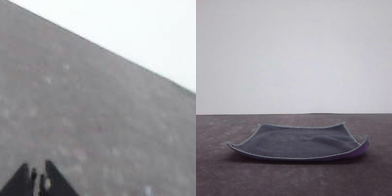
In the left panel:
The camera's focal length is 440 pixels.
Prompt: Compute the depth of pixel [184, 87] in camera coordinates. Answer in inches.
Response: 33.2 in

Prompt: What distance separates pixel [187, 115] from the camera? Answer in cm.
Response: 72.8 cm

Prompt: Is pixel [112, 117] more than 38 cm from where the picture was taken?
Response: yep

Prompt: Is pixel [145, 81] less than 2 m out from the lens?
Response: yep

